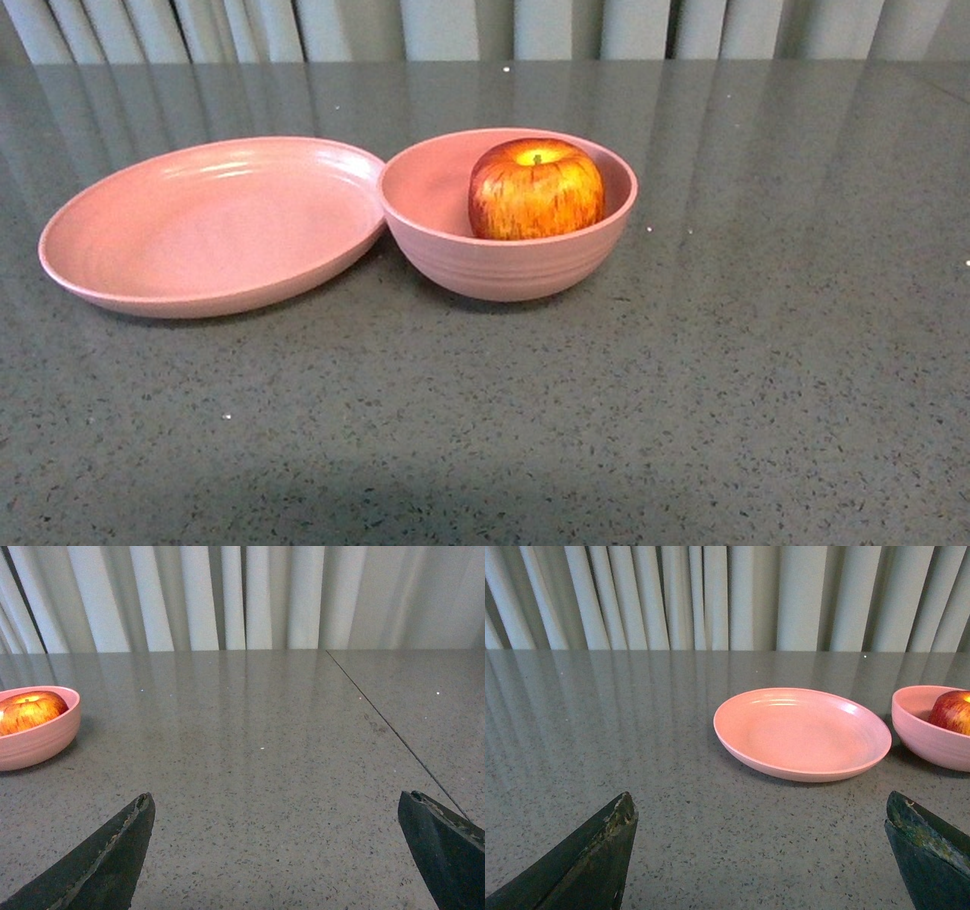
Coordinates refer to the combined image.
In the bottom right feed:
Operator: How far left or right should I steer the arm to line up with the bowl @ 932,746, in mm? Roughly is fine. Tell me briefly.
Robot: 186mm to the right to line up with the bowl @ 932,746.
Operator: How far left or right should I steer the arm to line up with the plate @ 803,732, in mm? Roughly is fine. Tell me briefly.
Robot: 85mm to the right to line up with the plate @ 803,732.
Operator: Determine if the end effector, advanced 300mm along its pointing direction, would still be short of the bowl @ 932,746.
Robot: no
